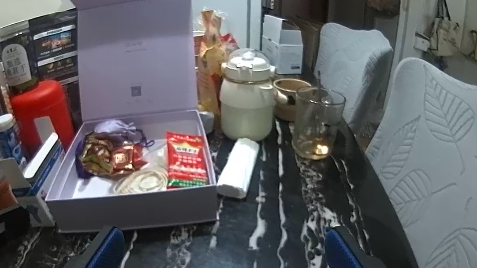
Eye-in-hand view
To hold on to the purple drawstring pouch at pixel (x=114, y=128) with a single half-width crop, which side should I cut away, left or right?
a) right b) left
a) right
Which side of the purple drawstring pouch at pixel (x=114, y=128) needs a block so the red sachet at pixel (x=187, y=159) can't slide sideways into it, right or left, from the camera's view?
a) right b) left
a) right
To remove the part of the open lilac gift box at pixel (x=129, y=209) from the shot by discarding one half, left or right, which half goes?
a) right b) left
b) left
